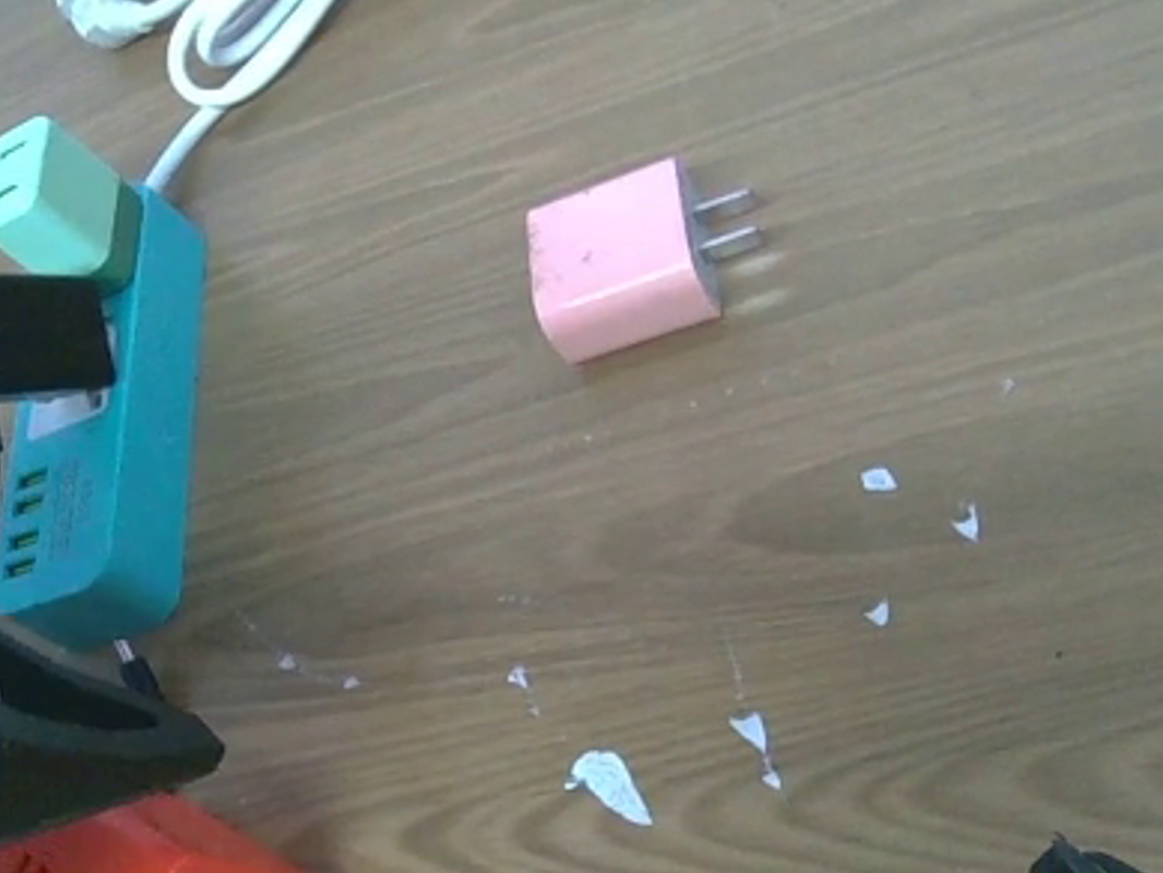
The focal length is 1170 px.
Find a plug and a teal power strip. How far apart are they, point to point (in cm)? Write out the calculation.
Plug: pixel (626, 258), depth ≈ 29.0 cm
Teal power strip: pixel (94, 506), depth ≈ 34.4 cm
Difference in the image plane ≈ 16.1 cm
Depth difference = 34.4 - 29.0 = 5.4 cm
Total distance = √(difference in the image plane² + depth difference²) = √(16.1² + 5.4²) = 17.0 cm
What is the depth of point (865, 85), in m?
0.311
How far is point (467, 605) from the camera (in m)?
0.303
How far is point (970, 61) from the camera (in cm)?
29.8
